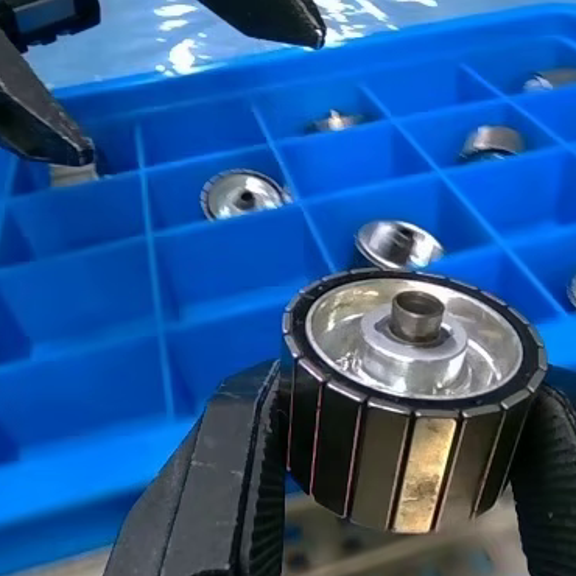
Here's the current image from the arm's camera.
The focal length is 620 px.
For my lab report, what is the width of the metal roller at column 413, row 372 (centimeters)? The metal roller at column 413, row 372: about 3.2 centimeters.
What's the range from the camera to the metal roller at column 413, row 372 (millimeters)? The metal roller at column 413, row 372 sits about 80 millimeters away.
